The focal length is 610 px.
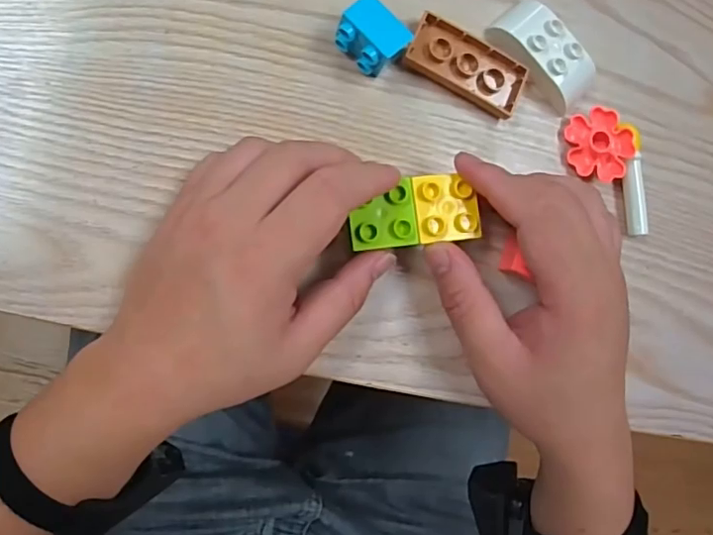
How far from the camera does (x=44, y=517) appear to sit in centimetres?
24.3

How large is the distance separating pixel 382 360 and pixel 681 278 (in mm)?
197

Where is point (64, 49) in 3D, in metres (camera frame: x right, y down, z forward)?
(-0.149, -0.119, 0.283)

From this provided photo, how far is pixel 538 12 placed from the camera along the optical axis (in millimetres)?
309

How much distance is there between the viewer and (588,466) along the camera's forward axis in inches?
10.79

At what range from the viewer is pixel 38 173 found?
0.280 meters

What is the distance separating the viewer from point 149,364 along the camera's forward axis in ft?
0.785

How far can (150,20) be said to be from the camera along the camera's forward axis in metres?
0.289

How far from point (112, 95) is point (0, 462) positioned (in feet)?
0.631

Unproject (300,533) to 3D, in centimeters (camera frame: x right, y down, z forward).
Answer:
(-3.7, 20.1, 43.3)

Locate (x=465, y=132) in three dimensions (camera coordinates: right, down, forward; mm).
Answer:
(60, -71, 318)

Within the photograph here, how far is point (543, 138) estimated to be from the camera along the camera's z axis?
32.7 cm

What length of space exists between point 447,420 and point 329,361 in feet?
0.716

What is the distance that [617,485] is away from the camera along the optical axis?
280mm

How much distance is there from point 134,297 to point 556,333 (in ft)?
0.611

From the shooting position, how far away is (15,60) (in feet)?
0.914
